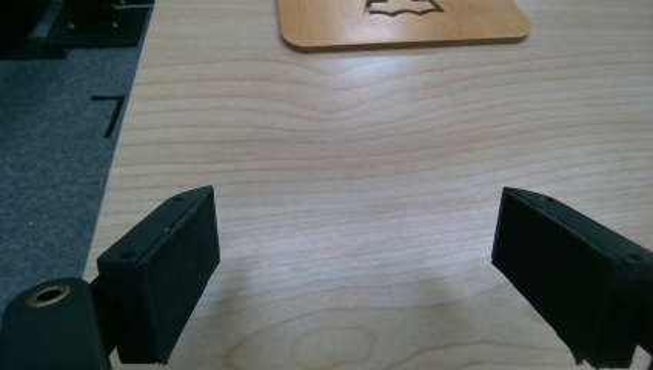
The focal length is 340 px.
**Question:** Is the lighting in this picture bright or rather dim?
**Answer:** The lighting is rather dim, with a soft sheen on the tabletop.

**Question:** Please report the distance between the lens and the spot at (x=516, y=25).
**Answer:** About 18.6cm.

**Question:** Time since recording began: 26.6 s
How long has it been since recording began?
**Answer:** 26.6 seconds

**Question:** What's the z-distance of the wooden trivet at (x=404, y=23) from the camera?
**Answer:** The depth is 18.2cm.

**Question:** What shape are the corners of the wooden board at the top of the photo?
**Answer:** The visible corners of the board are rounded.

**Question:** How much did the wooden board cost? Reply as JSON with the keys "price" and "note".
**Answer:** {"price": null, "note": "The photo doesn't show what the board cost, so I can't tell."}

